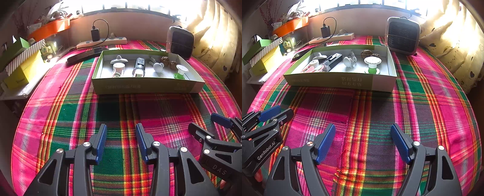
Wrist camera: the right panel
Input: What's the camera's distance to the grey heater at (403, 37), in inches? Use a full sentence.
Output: Relative to the camera, the grey heater at (403, 37) sits at a depth of 8.7 in.
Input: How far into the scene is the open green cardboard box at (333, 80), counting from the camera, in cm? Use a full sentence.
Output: The range from the camera to the open green cardboard box at (333, 80) is 15.2 cm.
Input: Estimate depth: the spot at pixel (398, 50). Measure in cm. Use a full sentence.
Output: The spot at pixel (398, 50) has a depth from the camera of 26.1 cm.
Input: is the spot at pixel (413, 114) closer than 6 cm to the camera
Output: Nope
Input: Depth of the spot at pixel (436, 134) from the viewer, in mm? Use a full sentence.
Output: Seen from the camera, the spot at pixel (436, 134) lies at a depth of 106 mm.
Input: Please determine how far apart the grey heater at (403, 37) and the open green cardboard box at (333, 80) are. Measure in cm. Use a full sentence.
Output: The straight-line distance between the grey heater at (403, 37) and the open green cardboard box at (333, 80) is 25.2 cm.
